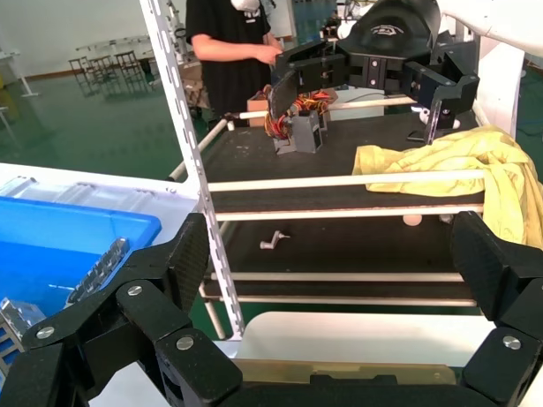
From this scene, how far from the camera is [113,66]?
5555 millimetres

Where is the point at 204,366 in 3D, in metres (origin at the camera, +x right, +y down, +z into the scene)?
(-0.014, 0.034, 0.081)

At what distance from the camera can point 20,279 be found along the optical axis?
1.729ft

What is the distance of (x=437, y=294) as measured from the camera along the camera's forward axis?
123.9 centimetres

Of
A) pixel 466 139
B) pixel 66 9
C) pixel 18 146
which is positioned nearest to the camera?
pixel 466 139

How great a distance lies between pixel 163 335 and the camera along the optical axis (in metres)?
0.091

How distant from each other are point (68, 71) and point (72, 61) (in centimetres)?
24.3

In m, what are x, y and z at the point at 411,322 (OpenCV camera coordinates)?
(0.274, 0.235, 0.731)

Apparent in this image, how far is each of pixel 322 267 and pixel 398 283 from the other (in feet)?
0.944

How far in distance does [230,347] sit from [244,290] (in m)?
0.583

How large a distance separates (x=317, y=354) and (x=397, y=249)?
859 millimetres

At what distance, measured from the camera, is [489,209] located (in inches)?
39.15

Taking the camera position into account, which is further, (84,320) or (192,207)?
(192,207)

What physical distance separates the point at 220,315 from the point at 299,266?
411 millimetres

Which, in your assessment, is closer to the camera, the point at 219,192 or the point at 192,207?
the point at 192,207

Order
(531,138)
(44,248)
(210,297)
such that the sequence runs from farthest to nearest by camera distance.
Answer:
(531,138), (210,297), (44,248)

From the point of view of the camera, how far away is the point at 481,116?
1442 millimetres

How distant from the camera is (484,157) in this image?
100.9 centimetres

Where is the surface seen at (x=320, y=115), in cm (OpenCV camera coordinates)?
(19.3, -34.1, 147.3)

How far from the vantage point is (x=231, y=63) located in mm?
1816

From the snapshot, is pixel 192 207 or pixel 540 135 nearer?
pixel 192 207

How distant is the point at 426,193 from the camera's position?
1.071 m

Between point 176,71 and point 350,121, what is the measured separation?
1.164 metres
